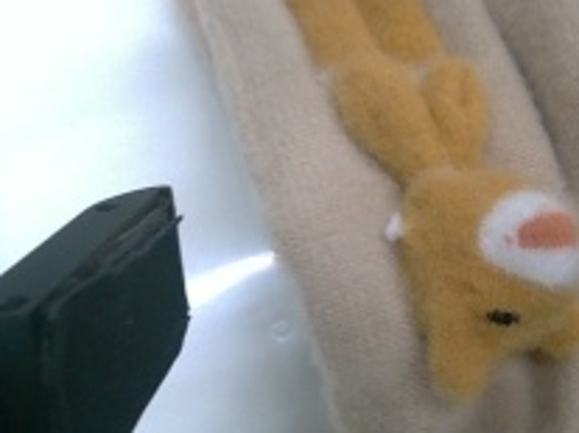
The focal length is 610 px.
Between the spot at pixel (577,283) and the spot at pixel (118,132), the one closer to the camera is the spot at pixel (577,283).
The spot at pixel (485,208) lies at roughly 111 millimeters from the camera.
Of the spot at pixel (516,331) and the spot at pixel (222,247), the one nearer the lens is the spot at pixel (516,331).
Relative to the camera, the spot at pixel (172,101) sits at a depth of 184 millimeters.
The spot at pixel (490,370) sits 114 millimeters from the camera.
